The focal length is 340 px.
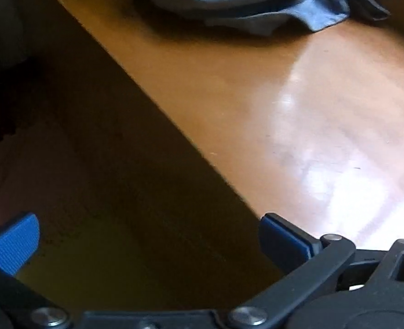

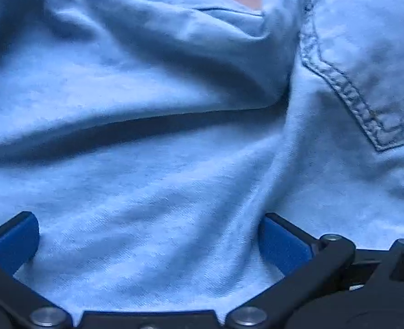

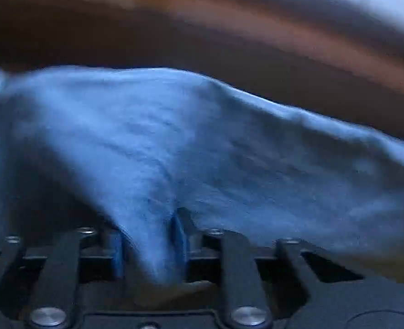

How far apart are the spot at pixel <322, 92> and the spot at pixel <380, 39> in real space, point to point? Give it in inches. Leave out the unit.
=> 6.8
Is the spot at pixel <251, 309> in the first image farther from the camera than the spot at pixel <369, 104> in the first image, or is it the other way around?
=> spot at pixel <369, 104> in the first image
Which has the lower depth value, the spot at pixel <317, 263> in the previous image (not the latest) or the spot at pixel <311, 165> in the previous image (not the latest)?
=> spot at pixel <317, 263> in the previous image (not the latest)
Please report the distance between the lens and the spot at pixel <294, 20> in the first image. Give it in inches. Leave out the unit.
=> 15.1
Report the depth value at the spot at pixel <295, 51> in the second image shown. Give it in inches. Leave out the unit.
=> 6.6
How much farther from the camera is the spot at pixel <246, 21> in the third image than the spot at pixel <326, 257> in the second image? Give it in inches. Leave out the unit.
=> 12.2
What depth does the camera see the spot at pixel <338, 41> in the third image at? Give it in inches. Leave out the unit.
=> 17.8
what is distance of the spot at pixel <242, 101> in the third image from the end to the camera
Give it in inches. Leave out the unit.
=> 11.6
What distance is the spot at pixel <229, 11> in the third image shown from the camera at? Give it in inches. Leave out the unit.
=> 16.1
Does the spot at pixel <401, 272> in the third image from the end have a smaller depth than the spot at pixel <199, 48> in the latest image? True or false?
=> True
